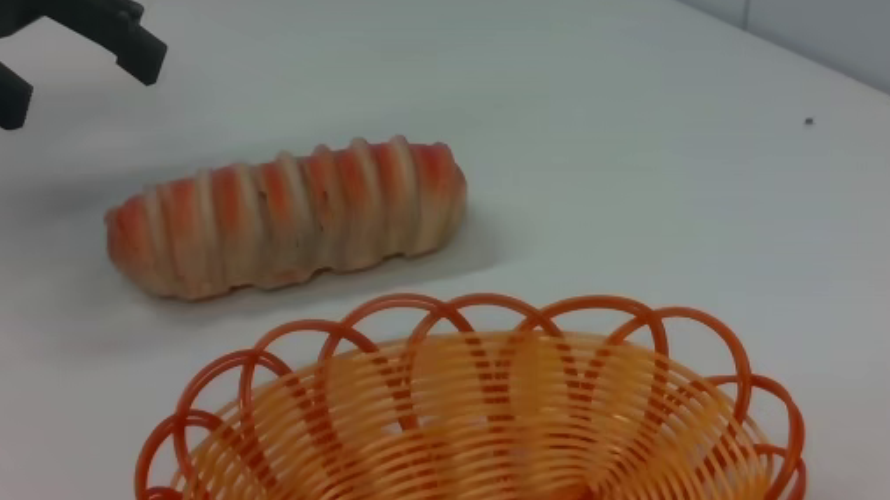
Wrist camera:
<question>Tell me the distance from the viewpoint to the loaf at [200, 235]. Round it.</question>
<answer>41 cm, roughly.</answer>
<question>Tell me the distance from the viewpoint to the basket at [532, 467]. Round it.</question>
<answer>32 cm, roughly.</answer>
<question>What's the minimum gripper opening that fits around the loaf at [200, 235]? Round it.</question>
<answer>That'd be about 5 cm.</answer>
